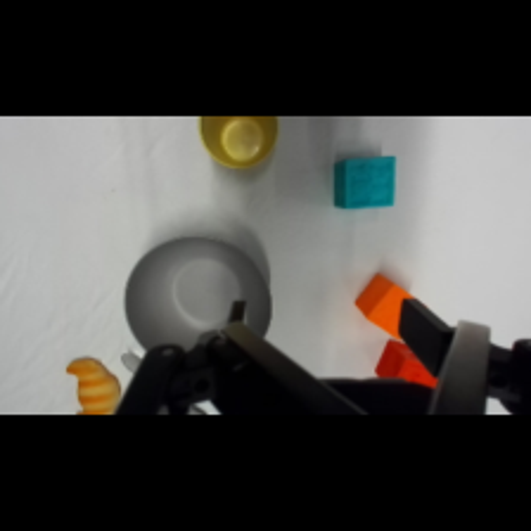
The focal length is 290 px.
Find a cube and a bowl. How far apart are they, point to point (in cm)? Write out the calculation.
Cube: at (363, 181), depth: about 32.3 cm
Bowl: at (197, 295), depth: about 39.9 cm
Difference across the image: about 24.6 cm
Depth difference = 39.9 - 32.3 = 7.6 cm
Total distance = sqrt(difference across the image^2 + depth difference^2) = sqrt(24.6^2 + 7.6^2) = 25.7 cm
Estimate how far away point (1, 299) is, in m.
0.40
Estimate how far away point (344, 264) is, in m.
0.40
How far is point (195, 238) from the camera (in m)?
0.33
